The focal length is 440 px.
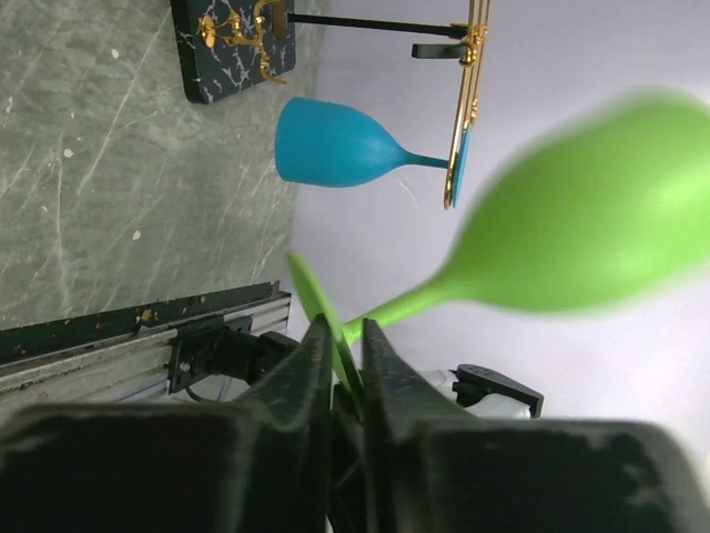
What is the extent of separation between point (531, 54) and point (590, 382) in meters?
0.601

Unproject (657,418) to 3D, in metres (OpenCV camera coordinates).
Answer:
(0.543, 0.266, 0.768)

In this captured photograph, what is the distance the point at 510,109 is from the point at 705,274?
438 millimetres

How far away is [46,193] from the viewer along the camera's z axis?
31.9cm

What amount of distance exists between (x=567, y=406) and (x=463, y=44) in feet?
2.291

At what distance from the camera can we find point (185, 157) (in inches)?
18.63

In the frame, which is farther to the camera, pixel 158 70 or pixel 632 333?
pixel 632 333

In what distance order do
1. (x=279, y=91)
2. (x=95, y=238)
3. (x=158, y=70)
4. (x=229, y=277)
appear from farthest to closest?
(x=279, y=91) → (x=229, y=277) → (x=158, y=70) → (x=95, y=238)

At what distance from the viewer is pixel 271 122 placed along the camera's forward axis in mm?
662

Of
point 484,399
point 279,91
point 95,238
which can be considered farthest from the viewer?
point 279,91

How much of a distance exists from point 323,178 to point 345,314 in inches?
19.32

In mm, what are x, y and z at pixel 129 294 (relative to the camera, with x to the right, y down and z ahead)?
(-223, 25, 428)

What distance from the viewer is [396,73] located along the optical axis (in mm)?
823

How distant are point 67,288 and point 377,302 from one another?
57.0cm

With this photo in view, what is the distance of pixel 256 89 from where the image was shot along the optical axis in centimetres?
60.0

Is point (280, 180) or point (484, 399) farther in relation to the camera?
point (280, 180)

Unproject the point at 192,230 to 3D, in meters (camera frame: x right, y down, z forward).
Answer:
(-0.192, -0.046, 0.514)

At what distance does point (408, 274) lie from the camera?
0.831 meters

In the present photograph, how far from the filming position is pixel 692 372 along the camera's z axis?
29.54 inches

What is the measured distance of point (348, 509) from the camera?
0.682ft

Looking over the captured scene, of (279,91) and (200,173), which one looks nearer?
(200,173)

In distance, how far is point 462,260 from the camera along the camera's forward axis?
171mm

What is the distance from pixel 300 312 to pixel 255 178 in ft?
1.091
